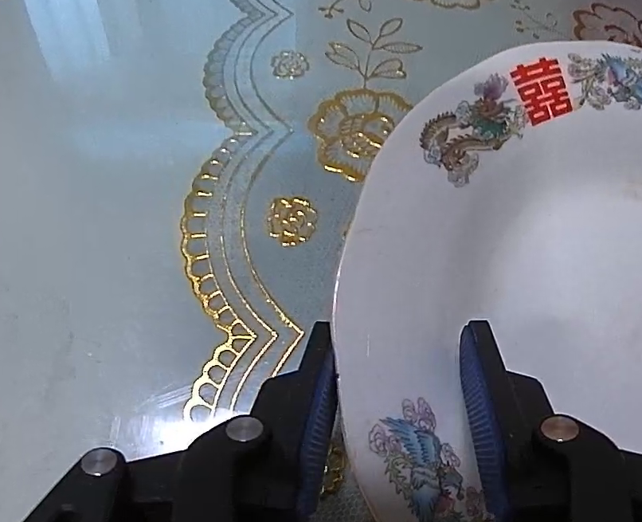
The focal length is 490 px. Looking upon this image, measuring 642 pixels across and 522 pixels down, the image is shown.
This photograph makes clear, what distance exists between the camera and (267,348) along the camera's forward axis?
163 mm

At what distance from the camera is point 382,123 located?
0.21 meters

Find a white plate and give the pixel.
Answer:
(596,288)

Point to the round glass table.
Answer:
(86, 168)

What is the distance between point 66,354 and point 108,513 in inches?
4.31

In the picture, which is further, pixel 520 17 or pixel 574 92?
pixel 520 17

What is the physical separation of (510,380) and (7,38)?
331mm

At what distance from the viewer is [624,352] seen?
13.5 cm

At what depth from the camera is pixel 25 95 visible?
21.9 centimetres

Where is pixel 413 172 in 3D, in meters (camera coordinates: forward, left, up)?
(0.132, -0.026, 0.024)

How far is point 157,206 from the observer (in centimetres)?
18.8

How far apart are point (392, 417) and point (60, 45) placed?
27.0cm

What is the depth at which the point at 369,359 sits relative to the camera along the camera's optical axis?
0.347 ft

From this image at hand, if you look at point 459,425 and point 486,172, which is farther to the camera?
point 486,172

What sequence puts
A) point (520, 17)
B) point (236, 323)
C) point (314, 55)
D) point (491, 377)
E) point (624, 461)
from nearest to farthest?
point (624, 461), point (491, 377), point (236, 323), point (314, 55), point (520, 17)

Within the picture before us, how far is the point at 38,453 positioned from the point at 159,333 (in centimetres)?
6.5

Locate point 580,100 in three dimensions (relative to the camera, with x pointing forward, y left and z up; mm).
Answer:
(148, -91, 56)

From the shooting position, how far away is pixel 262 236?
0.18 meters

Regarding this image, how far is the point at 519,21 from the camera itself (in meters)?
0.26
